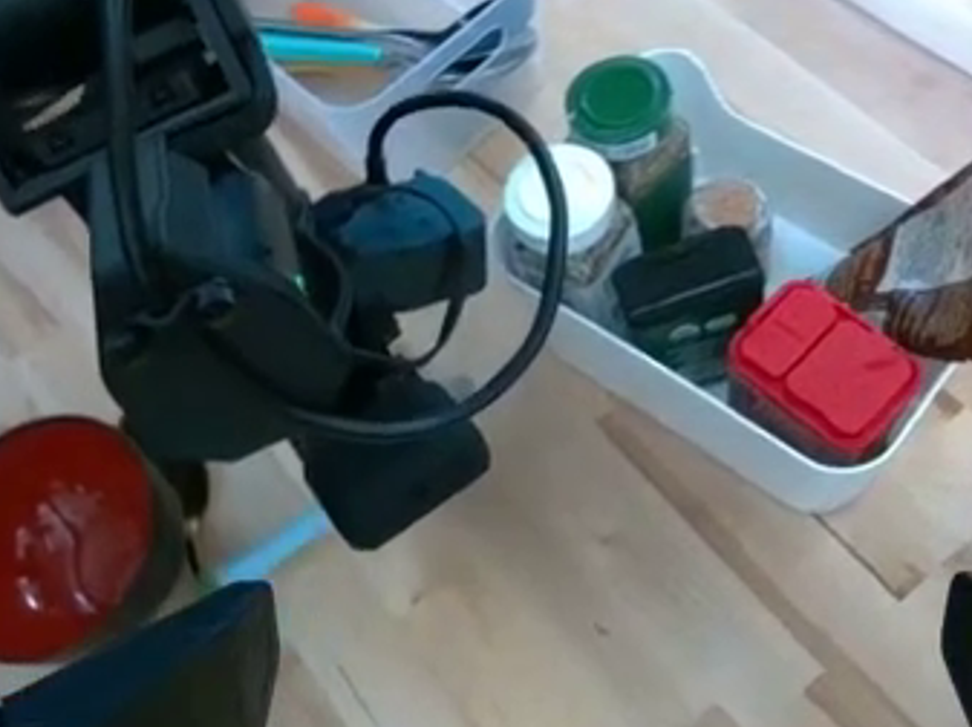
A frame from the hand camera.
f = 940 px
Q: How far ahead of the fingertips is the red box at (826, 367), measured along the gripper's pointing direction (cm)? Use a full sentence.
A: In the pointing direction, the distance still to close between the jaws and the red box at (826, 367) is 24.8 centimeters.
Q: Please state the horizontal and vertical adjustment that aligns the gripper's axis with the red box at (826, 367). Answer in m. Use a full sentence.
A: The in-plane displacement from the gripper axis to the red box at (826, 367) amounts to 0.095 meters right and 0.032 meters down.
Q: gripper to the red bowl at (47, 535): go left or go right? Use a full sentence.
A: In this image, the red bowl at (47, 535) sits on the gripper's left.
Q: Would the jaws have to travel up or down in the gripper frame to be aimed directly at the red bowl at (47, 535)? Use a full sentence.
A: For pointing at the red bowl at (47, 535), the required vertical shift in gripper coordinates is down.
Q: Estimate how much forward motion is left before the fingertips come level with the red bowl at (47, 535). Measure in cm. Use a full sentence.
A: The fingertips would draw even with the red bowl at (47, 535) after a forward move of 30.5 centimeters.
